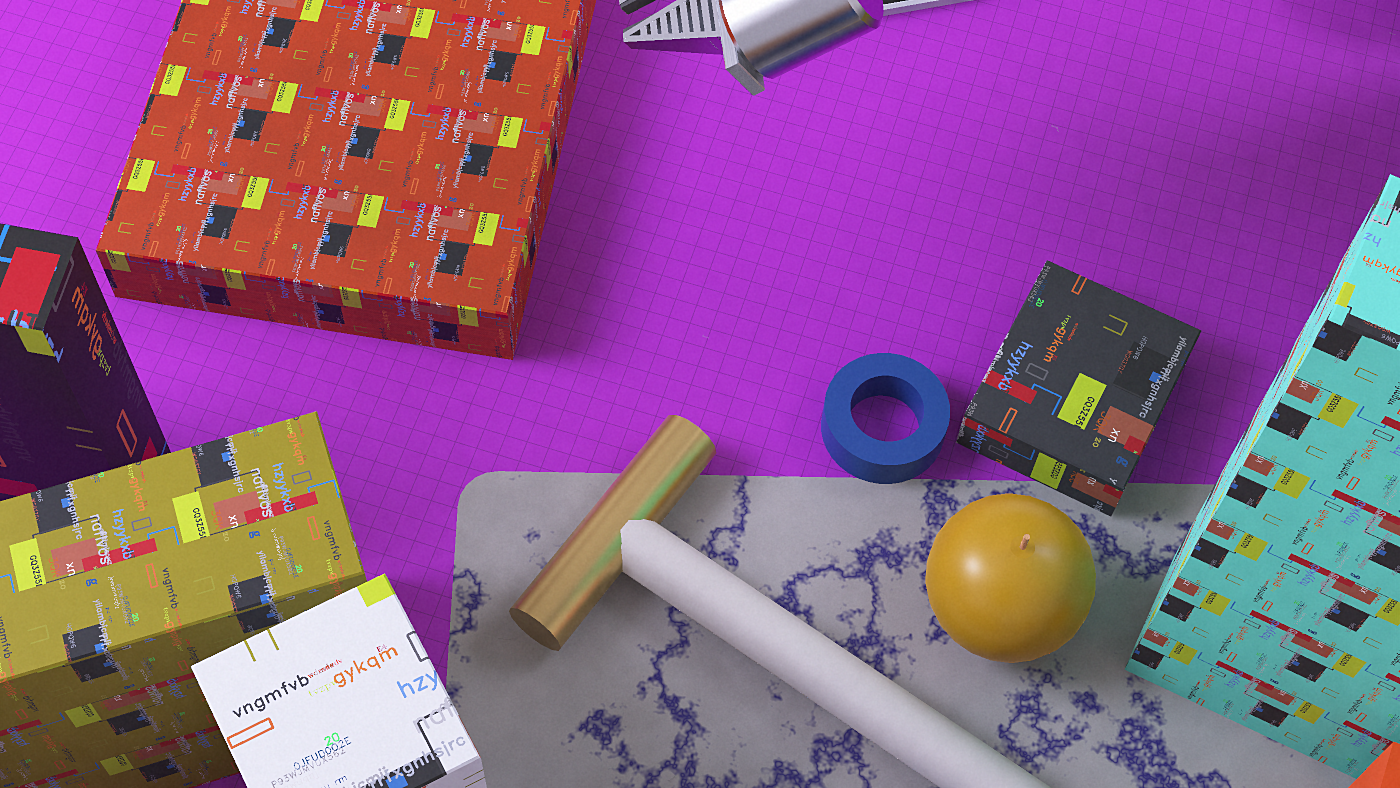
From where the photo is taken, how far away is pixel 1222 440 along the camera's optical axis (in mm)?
954

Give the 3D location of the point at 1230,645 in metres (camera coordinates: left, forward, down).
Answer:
(-0.205, 0.839, 0.097)

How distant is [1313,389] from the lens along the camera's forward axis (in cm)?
67.1

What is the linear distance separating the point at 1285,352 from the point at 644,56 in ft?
1.084

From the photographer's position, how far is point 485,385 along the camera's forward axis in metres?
0.956

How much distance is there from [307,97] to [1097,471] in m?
0.387

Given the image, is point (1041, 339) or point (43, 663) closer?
point (43, 663)

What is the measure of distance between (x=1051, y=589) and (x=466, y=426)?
26.5cm

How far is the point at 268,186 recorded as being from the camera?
951 mm

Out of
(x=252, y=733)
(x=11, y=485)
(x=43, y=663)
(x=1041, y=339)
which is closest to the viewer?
(x=252, y=733)

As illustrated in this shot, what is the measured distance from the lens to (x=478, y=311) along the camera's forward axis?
92.7 centimetres

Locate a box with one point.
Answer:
[1077, 387]

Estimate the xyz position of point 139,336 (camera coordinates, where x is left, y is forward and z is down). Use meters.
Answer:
(0.249, 0.962, -0.026)

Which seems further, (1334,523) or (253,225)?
(253,225)

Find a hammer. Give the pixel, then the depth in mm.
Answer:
(740, 615), 882 mm

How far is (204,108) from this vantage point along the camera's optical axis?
3.180ft

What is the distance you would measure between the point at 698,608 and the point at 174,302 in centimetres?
27.8

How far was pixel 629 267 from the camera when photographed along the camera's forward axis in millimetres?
986

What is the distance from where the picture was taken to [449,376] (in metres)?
0.957
